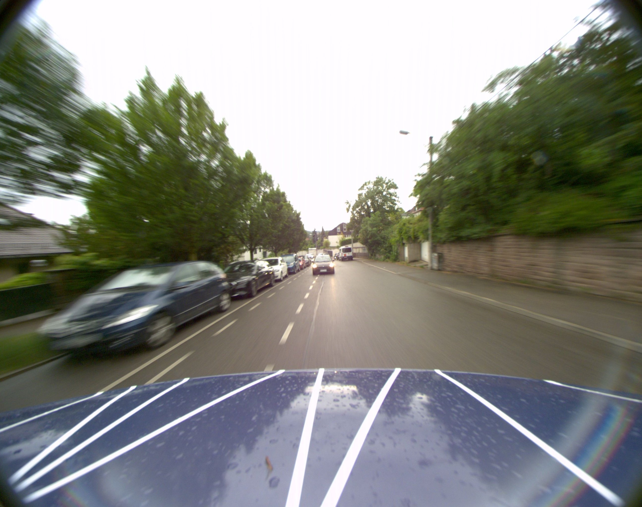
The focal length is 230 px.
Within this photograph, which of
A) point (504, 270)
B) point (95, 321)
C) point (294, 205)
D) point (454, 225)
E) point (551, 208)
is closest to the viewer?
point (95, 321)

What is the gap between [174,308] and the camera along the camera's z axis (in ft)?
15.1

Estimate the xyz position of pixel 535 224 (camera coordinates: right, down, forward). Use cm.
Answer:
(679, -100, 717)

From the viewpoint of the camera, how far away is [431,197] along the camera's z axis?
1243 centimetres

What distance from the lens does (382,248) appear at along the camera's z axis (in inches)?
1157

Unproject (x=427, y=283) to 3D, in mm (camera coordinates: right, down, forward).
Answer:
(4631, 1210, 9939)

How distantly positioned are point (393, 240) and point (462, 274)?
1552 centimetres

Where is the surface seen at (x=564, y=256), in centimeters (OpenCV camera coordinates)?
(706, 2, 658)

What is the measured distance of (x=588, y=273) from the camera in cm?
595

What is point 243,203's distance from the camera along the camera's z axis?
10587 mm

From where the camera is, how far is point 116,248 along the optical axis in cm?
1169

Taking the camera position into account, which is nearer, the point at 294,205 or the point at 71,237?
the point at 71,237

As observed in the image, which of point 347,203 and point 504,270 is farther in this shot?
point 347,203

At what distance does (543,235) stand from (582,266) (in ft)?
4.20

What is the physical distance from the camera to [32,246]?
1204 centimetres

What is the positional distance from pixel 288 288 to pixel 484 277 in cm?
908

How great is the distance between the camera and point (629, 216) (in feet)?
22.1

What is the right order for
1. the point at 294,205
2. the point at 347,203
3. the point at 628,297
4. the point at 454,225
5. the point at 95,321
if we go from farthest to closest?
the point at 347,203 > the point at 294,205 > the point at 454,225 > the point at 628,297 > the point at 95,321

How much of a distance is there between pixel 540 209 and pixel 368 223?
78.2 feet

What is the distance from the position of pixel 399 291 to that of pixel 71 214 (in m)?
18.2

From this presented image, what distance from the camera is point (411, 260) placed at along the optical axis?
2190 cm

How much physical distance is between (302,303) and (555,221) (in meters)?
7.92
